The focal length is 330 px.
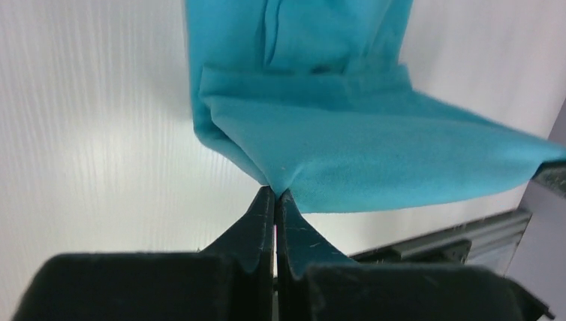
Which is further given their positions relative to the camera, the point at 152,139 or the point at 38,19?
the point at 152,139

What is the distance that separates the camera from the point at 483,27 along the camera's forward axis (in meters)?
0.387

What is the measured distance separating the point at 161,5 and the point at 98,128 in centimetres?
9.6

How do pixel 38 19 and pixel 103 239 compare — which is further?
pixel 103 239

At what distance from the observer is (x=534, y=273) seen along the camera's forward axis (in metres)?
0.694

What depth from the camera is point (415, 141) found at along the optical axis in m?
0.180

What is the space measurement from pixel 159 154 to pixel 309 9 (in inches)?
6.56

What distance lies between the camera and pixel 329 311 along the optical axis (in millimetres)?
31

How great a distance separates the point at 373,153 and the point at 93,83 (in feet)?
0.613

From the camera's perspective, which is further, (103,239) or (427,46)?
(427,46)

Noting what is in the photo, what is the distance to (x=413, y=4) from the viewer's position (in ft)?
1.055

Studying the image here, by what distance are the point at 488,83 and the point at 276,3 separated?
33.8 centimetres

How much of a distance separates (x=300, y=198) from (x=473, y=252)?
0.598 metres

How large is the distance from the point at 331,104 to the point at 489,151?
12.5cm

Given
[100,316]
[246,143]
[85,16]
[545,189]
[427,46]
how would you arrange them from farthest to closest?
[545,189]
[427,46]
[85,16]
[246,143]
[100,316]

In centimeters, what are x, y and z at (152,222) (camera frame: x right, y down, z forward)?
(-11.2, 5.3, 27.5)

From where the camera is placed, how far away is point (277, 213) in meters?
0.115

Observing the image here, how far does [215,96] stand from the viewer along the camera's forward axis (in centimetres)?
24.2

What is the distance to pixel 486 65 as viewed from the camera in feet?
1.370

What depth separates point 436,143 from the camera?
7.29 inches

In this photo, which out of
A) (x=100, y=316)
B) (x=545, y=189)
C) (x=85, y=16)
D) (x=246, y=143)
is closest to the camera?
(x=100, y=316)

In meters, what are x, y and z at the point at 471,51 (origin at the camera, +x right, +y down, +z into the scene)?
(0.228, -0.132, 0.394)

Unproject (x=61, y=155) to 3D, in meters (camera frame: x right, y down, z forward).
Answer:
(-0.155, -0.003, 0.221)
